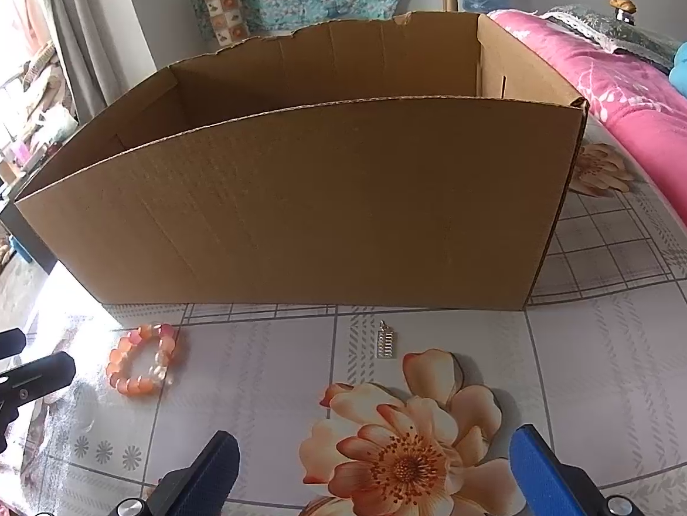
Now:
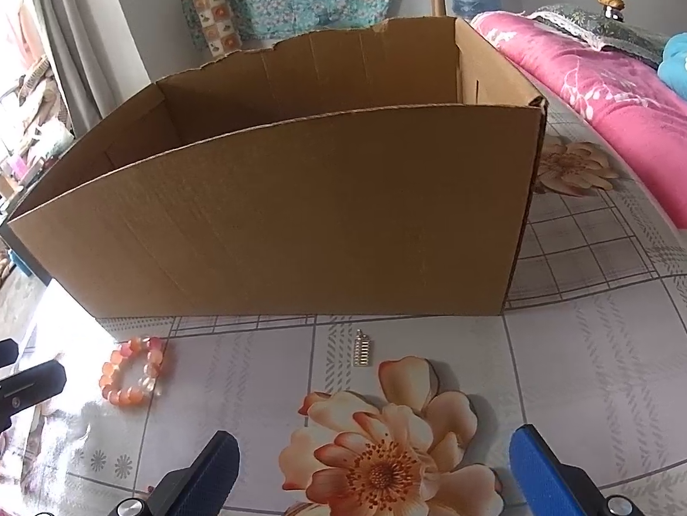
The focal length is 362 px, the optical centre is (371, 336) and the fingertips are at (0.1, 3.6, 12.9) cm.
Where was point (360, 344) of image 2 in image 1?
[383, 336]
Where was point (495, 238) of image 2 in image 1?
[527, 234]
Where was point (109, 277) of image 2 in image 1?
[120, 262]
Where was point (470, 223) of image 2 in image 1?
[504, 218]
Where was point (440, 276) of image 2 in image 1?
[469, 269]
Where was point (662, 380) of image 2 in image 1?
[676, 379]
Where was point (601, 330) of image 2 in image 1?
[619, 328]
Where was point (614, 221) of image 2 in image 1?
[630, 222]
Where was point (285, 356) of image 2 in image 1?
[305, 346]
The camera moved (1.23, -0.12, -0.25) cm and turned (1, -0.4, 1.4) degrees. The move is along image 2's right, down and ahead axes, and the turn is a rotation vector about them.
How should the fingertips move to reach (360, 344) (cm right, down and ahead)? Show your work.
Match in image 1: (383, 336)
Lens distortion: small
With the camera's turn undone = (383, 336) rotated by (-1, 0.4, -1.4) degrees = (386, 342)
Parallax in x = 386 - 360 = 26 px
Pixels from centre = 386 - 371 = 15 px
Depth = (focal length * move right - pixels from centre * move ahead) / parallax = (362 * 1.23 - 15 * (-0.25)) / 26 = (445.26 - (-3.75)) / 26 = 449.01 / 26 = 17.3 cm
Right of the camera = (x - centre x) * depth / focal length = (360 - 371) * 17.3 / 362 = -0.5 cm
Down from the camera = (y - centre y) * depth / focal length = (344 - 336) * 17.3 / 362 = 0.4 cm
Offset = (right, down, depth) - fingertips = (-0.5, 0.4, 17.3) - (0.1, 3.6, 12.9) = (-0.6, -3.2, 4.4) cm
If I closed now, would that point be between the fingertips? no
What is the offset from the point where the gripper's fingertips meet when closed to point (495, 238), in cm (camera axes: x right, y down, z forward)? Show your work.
Match in image 1: (527, 234)
Lens distortion: too large to triangulate
Estimated depth ~ 13.2 cm
Right of the camera ~ 4.8 cm
Down from the camera ~ -3.8 cm
Offset = (right, down, depth) - fingertips = (4.8, -3.8, 13.2) - (0.1, 3.6, 12.9) = (4.7, -7.4, 0.3) cm
If I closed now, would that point be between the fingertips? no
